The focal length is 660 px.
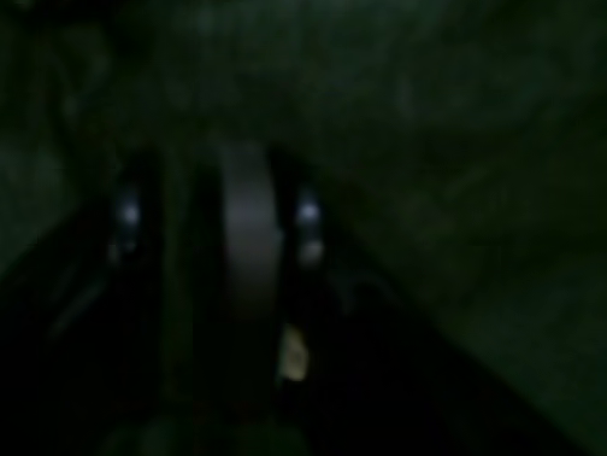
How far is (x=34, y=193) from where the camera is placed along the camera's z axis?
13.7 cm

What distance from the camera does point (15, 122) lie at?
0.440ft

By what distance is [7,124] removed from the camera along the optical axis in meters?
0.134

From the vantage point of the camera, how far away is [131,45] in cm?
13.1
